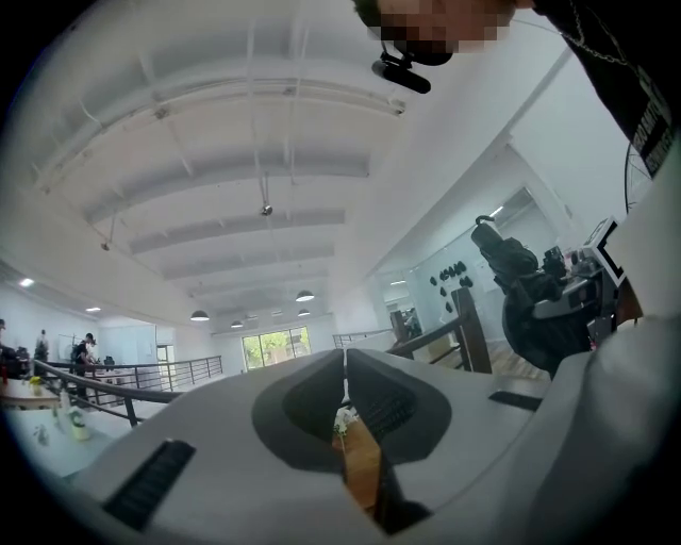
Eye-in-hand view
The front-to-back separation from the surface at 285,130 back to the surface at 292,288 is fifteen feet.
Behind the surface at 450,195, at a greater camera distance, sits the surface at 278,223, by six feet.
The estimated depth of the surface at 481,357 from the camera is four feet.
Relative to the camera, the surface at 450,159 sits at a depth of four feet.
From where the picture was taken, the surface at 245,213 is about nine feet away.
